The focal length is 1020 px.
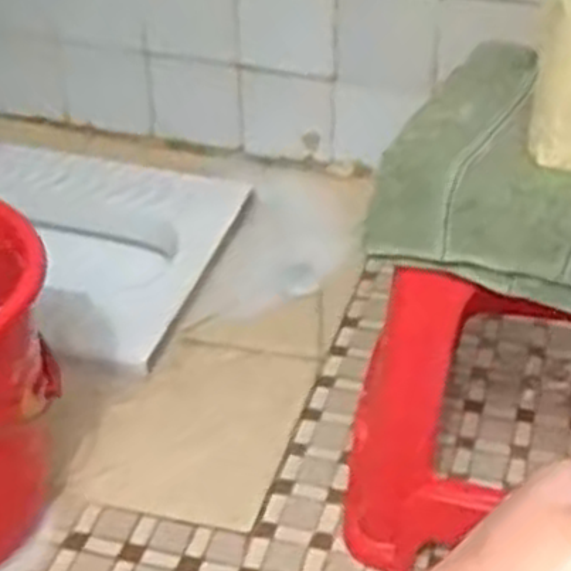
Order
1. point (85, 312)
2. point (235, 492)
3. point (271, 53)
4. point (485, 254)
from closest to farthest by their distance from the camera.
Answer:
point (485, 254)
point (235, 492)
point (85, 312)
point (271, 53)

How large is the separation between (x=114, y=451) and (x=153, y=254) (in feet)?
1.16

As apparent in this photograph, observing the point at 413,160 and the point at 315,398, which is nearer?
the point at 413,160

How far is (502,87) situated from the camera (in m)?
0.87

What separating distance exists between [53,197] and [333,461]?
0.60 meters

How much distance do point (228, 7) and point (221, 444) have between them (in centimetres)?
64.0

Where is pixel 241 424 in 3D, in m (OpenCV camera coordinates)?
(-0.051, 0.160, 1.178)

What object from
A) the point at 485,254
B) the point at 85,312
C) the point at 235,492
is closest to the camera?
the point at 485,254

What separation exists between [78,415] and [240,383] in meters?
0.19

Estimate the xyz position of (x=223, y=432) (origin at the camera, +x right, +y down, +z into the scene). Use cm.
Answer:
(-7.1, 16.9, 117.0)

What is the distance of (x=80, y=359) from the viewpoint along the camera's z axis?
1.25 metres

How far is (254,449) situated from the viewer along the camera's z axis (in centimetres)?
114.6

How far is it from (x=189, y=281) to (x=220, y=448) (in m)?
0.32

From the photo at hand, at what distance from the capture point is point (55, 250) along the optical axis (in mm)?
1397

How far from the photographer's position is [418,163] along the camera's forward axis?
0.82 metres

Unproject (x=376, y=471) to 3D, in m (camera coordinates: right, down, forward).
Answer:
(0.094, 0.193, 1.053)

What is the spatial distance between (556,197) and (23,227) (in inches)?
23.60

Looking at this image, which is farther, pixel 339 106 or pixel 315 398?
pixel 339 106

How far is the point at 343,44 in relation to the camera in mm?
1466

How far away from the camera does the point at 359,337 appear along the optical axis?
1.31m

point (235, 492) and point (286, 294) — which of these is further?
point (286, 294)

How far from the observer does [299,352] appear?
1.31 metres

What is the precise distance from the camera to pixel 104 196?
4.868ft
